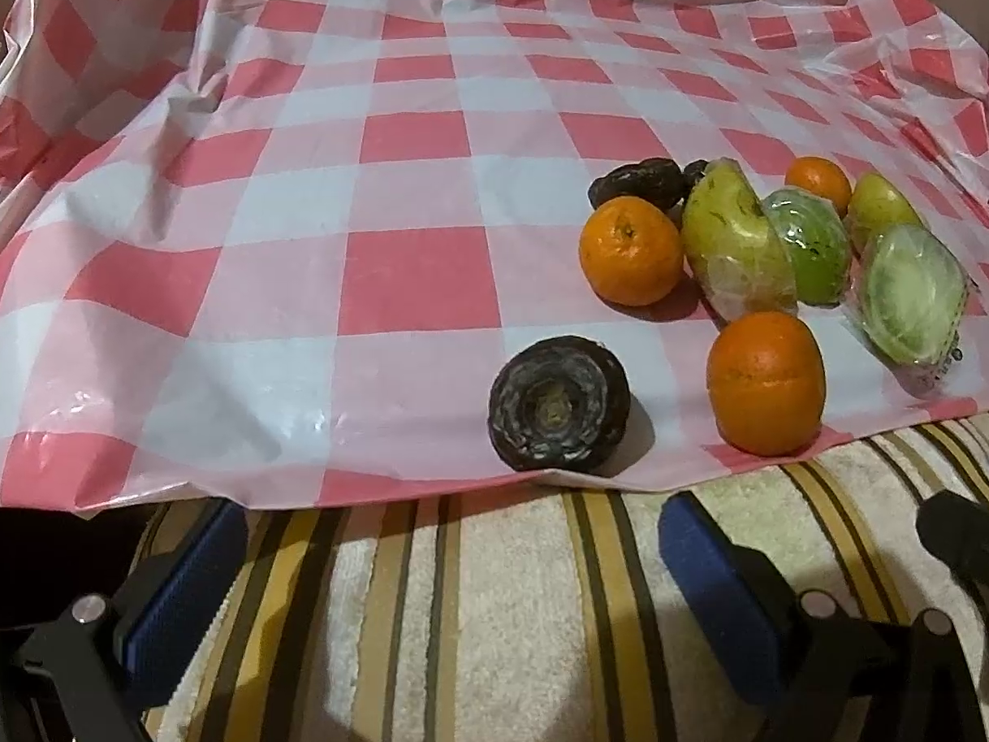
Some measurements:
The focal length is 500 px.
**Which side of the frame, right or left, is free of the green fruit at <738, 258>?
[A] left [B] right**
[A]

**In a mirror-image copy of this photo, is the orange fruit at <765, 375> to the left or right of the dark fruit at <558, 404>?
[A] left [B] right**
[A]

**If the wrist rolled 180 degrees so the camera is upside down, would the dark fruit at <558, 404> show up to the right or left of the orange fruit at <765, 375>?
[A] right [B] left**
[A]

